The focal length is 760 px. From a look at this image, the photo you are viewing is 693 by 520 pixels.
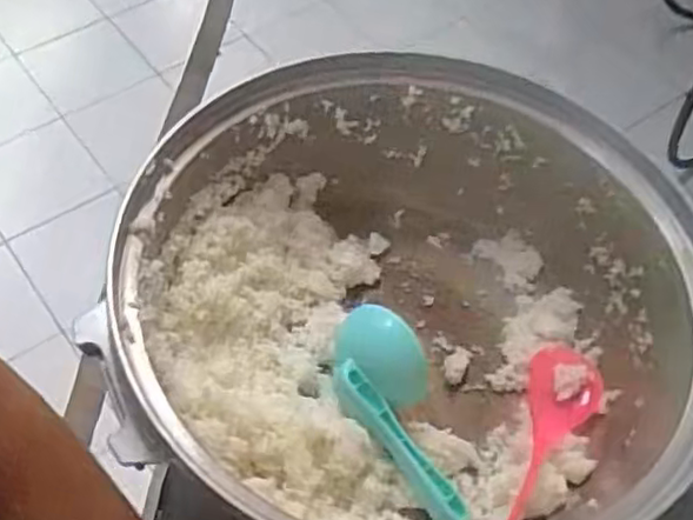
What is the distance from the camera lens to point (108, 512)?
1.575 feet

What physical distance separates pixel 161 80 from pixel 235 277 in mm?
1597

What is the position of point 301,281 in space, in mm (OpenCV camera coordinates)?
(-46, 22, 765)

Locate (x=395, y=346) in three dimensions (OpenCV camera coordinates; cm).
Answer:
(4.2, 7.6, 67.6)

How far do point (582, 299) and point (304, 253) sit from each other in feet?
0.923

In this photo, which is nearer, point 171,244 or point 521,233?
point 171,244

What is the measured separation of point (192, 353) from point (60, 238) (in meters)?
1.287

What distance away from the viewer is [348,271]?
78.6cm

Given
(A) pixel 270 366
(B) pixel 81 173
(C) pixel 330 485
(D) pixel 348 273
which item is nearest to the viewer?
(C) pixel 330 485

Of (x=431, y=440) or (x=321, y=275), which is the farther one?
(x=321, y=275)

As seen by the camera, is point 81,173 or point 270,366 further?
point 81,173

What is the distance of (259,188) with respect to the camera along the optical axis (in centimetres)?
76.4

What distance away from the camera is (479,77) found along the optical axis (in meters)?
0.756

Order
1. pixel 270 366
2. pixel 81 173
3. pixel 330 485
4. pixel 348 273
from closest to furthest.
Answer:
pixel 330 485
pixel 270 366
pixel 348 273
pixel 81 173

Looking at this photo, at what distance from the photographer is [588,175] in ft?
2.463

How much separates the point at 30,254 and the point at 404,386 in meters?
1.396

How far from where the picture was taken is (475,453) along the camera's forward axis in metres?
0.694

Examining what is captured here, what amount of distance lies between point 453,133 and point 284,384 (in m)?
0.302

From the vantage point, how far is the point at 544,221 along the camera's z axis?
801 millimetres

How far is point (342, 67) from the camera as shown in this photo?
0.726 meters

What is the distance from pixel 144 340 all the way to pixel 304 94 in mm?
291

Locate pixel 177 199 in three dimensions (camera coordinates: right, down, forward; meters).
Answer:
(-0.154, -0.055, 0.682)

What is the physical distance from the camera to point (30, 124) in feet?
6.771
